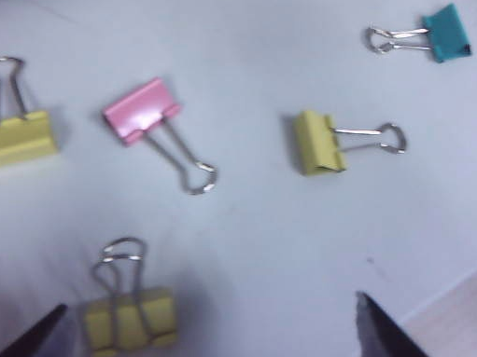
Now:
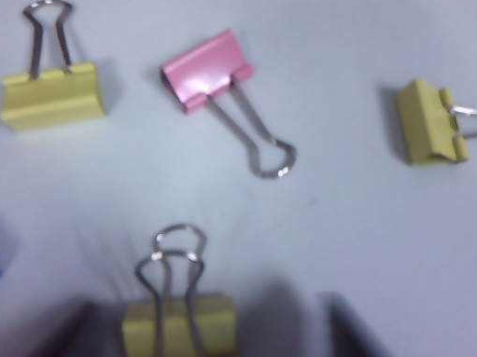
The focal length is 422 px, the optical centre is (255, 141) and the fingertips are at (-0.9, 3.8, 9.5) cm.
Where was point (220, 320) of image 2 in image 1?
[161, 304]
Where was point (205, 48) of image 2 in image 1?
[139, 93]
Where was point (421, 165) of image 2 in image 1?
[313, 175]
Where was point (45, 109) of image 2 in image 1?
[8, 151]
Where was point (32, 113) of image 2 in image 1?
out of view
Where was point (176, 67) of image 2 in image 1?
[115, 110]
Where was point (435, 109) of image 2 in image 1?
[321, 131]
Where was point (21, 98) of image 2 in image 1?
out of view
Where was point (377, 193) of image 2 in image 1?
[281, 199]
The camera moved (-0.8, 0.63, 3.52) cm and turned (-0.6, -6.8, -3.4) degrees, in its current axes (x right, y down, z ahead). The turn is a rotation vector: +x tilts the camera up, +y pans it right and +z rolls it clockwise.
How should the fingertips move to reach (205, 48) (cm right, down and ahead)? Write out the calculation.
Match in image 1: (139, 93)
Lens distortion: small
Corrected for the turn = (139, 93) rotated by (0.6, 6.8, 3.4) degrees = (194, 85)
Shift in y = 85 - 48 = 37 px
Pixels from centre = 85 - 141 = -56 px
Depth = (focal length × move down - pixels from centre × move ahead) / shift = (422 × 0.63 - (-56) × 3.52) / 37 = (265.86 - (-197.12)) / 37 = 462.98 / 37 = 12.5 cm
Right of the camera = (x - centre x) × depth / focal length = (205 - 255) × 12.5 / 422 = -1.5 cm
Down from the camera = (y - centre y) × depth / focal length = (48 - 141) × 12.5 / 422 = -2.8 cm
From the fingertips = (right, down, depth) - fingertips = (-1.5, -2.8, 12.5) - (-0.9, 3.8, 9.5) = (-0.6, -6.6, 3.0) cm
Between the fingers? no
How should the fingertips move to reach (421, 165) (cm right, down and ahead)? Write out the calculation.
Match in image 1: (313, 175)
Lens distortion: small
Corrected for the turn = (313, 175) rotated by (0.6, 6.8, 3.4) degrees = (363, 176)
Shift in x = 363 - 421 = -58 px
Pixels from centre = 363 - 255 = 108 px
Depth = (focal length × move right - pixels from centre × move ahead) / shift = (422 × (-0.8) - 108 × 3.52) / (-58) = (-337.6 - 380.16) / (-58) = -717.76 / (-58) = 12.4 cm
Right of the camera = (x - centre x) × depth / focal length = (421 - 255) × 12.4 / 422 = 4.9 cm
Down from the camera = (y - centre y) × depth / focal length = (165 - 141) × 12.4 / 422 = 0.7 cm
From the fingertips = (right, down, depth) - fingertips = (4.9, 0.7, 12.4) - (-0.9, 3.8, 9.5) = (5.8, -3.1, 2.9) cm
Between the fingers? no
